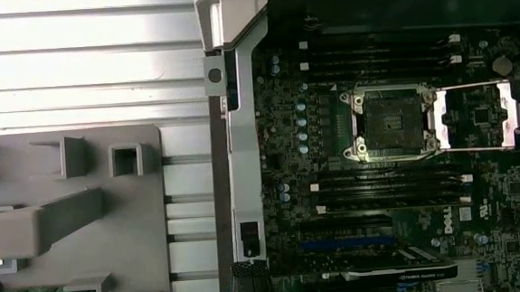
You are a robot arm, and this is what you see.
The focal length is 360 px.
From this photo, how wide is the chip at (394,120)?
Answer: 5.7 cm, roughly.
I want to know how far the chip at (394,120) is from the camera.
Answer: I'd estimate 35.2 cm.
